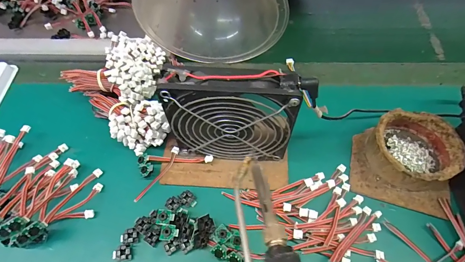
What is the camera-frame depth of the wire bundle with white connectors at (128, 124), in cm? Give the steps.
Opposite edges: (85, 94), (170, 130)
True size across the line of sight ≈ 11.0 cm
Size in the image = √((170 − 85)² + (130 − 94)²) = 92 px
Focal length ≈ 270 px
Distance from the camera = focal length × true size ÷ size in the image = 270 × 11.0 ÷ 92 = 32.3 cm
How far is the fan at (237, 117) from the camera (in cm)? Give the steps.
Opposite edges: (157, 90), (317, 97)
True size across the line of sight ≈ 15.8 cm
Size in the image = √((317 − 157)² + (97 − 90)²) = 160 px
Distance from the camera = focal length × true size ÷ size in the image = 270 × 15.8 ÷ 160 = 26.7 cm
